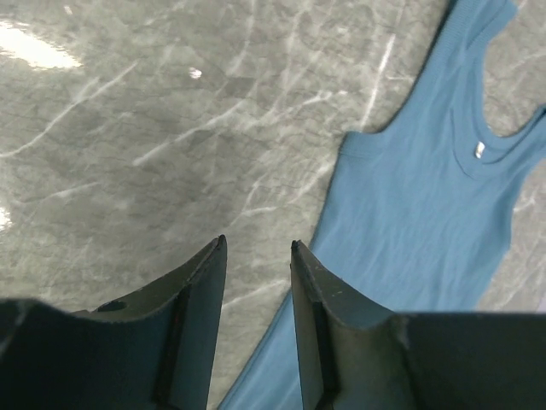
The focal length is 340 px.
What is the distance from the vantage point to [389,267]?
1.182 feet

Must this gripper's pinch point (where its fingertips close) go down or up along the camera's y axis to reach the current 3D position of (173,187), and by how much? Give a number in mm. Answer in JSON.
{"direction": "up", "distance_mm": 30}

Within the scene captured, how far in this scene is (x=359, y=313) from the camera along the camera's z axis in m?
0.072

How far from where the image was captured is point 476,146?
378mm

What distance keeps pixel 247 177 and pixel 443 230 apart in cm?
27.2

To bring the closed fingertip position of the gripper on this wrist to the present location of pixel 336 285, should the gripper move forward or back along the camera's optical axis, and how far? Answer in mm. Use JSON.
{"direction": "back", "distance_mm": 56}

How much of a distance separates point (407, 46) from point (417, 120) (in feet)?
0.224

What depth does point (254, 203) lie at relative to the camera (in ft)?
0.823

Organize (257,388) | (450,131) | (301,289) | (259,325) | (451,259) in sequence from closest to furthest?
(301,289) < (259,325) < (257,388) < (450,131) < (451,259)

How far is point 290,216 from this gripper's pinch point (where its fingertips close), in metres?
0.124

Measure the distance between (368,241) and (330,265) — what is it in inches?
1.95

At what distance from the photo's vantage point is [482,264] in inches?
18.59

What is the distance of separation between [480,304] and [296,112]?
1.500 ft

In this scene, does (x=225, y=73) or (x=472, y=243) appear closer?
(x=225, y=73)

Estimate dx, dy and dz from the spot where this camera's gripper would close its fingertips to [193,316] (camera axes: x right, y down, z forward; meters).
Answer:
(-0.015, 0.012, -0.060)

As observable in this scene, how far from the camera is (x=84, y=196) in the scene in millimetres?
191

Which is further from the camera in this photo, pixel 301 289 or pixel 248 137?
pixel 248 137

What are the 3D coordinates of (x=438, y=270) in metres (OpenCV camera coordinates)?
(0.209, 0.079, 0.415)

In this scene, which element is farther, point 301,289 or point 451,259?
point 451,259

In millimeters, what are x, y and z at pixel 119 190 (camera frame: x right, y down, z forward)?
(-91, -10, 200)

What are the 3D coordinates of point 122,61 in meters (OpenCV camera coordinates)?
(-0.082, -0.080, 0.182)

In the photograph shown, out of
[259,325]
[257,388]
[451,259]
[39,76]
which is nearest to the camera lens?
[39,76]

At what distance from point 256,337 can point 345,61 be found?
0.239m

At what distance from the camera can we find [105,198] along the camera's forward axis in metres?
0.197

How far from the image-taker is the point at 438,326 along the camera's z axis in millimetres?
33

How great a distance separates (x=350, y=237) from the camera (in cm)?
31.4

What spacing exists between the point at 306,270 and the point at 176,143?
0.456 ft
